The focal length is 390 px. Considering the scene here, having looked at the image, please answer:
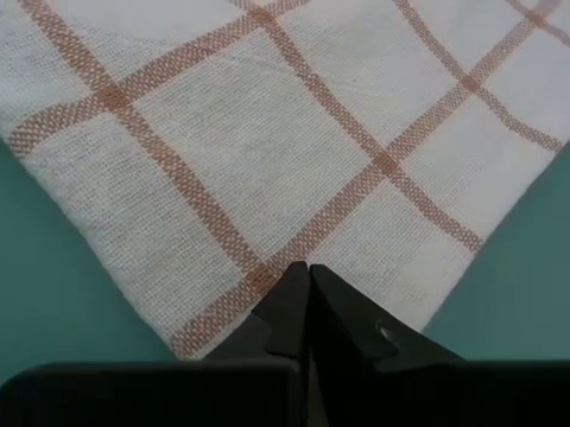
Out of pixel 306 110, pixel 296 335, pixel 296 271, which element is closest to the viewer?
pixel 296 335

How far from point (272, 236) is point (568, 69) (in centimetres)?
16.1

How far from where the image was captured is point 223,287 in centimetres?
10.9

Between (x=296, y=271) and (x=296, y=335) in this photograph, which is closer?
(x=296, y=335)

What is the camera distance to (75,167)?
0.105 metres

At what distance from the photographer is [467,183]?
5.66 inches

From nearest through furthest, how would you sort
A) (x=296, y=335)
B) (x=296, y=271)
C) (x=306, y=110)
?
(x=296, y=335)
(x=296, y=271)
(x=306, y=110)

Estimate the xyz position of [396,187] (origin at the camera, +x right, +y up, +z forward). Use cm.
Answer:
(3.8, 0.9, 13.5)

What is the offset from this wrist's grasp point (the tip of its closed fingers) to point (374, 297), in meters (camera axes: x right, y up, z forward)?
(0.022, -0.006, 0.011)

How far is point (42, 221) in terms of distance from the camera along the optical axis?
0.340 ft

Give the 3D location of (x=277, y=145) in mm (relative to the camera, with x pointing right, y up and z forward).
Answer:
(-3, 23, 128)

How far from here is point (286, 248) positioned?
118 millimetres

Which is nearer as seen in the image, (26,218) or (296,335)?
(296,335)

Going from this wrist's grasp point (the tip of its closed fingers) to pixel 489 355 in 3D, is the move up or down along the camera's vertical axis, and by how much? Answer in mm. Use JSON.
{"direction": "down", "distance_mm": 27}

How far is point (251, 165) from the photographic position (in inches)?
4.83

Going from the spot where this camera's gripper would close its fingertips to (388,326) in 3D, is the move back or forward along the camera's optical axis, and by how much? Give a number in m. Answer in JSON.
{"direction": "back", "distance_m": 0.040}

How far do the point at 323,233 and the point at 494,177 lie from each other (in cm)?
7.4

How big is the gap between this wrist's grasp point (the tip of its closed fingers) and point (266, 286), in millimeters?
12

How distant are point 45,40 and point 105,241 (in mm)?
64

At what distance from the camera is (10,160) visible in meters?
0.106

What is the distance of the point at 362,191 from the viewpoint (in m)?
0.132

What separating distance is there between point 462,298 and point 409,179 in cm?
4.4

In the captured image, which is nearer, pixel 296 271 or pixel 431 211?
pixel 296 271

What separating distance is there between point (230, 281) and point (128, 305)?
0.029m

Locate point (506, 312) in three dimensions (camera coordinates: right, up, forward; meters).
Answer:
(0.076, -0.034, 0.134)

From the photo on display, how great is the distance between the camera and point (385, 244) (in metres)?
0.127

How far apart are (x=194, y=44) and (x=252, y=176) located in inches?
1.91
